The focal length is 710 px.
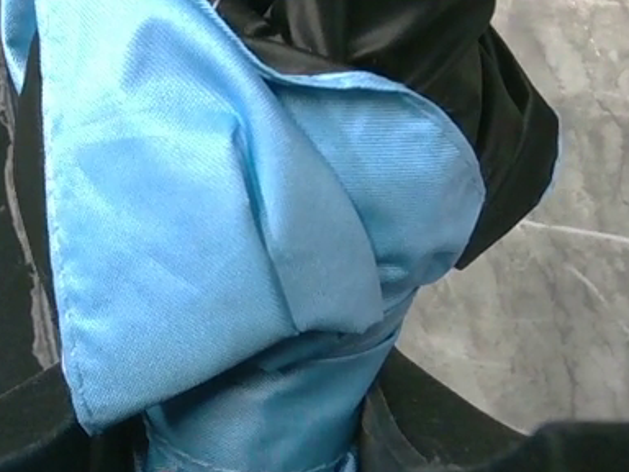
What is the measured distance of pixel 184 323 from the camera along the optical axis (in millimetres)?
70

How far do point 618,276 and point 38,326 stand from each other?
261 mm

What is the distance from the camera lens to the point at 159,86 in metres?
0.067

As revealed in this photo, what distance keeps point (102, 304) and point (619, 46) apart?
220 millimetres

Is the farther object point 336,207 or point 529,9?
point 529,9

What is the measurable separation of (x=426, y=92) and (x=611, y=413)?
0.210 metres

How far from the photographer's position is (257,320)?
0.230 feet

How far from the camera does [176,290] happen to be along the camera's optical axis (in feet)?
0.226

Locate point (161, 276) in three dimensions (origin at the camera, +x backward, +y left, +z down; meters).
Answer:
(-0.068, 0.015, 0.004)

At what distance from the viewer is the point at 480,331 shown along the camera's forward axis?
0.267 metres

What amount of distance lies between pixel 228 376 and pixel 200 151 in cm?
2.7

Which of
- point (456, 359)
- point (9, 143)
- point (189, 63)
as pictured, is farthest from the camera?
point (9, 143)

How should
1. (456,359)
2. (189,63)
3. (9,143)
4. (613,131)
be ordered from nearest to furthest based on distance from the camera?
(189,63), (613,131), (456,359), (9,143)

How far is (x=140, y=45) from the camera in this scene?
66 mm

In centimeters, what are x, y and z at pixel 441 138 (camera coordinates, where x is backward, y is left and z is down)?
(-7.5, -1.3, -1.0)

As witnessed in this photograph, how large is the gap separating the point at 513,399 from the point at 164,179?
0.225 m

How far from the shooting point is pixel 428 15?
0.075m

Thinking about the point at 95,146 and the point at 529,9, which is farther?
the point at 529,9

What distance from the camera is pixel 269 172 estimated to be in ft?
0.219

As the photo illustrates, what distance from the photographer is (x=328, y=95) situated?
0.232 feet

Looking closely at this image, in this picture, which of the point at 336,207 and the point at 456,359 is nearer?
the point at 336,207

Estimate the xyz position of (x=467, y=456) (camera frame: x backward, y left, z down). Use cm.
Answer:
(-7.0, -1.5, 2.1)
